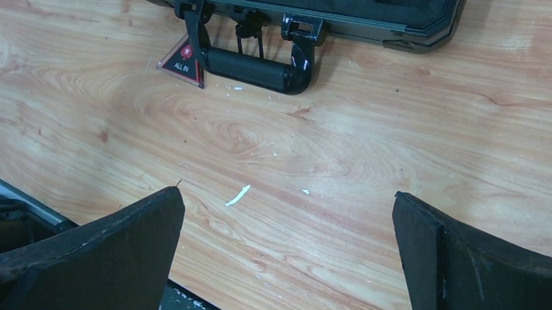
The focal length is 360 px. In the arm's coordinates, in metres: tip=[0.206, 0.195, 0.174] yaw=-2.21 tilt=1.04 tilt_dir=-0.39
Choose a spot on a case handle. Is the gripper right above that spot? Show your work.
Case handle: at (266, 73)
Going straight down, the gripper lands at: (373, 194)
Offset right in the picture ≈ -0.086 m
Offset up in the picture ≈ 0.108 m
Picture right, in the arm's axes = (cos(yaw), sin(yaw)) = (cos(-2.21), sin(-2.21)) = (-0.597, -0.803)
Picture up, in the arm's axes = (-sin(yaw), cos(yaw)) = (0.803, -0.597)
Move = offset right × picture right + offset up × picture up = -0.086 × (-0.597, -0.803) + 0.108 × (0.803, -0.597) = (0.138, 0.005) m
Target = tip + move = (0.206, 0.195) + (0.138, 0.005) = (0.344, 0.200) m
Length of the move = √(0.138² + 0.005²) = 0.138 m
Lined up (within 0.02 m)? 0.138 ≥ 0.02, so no
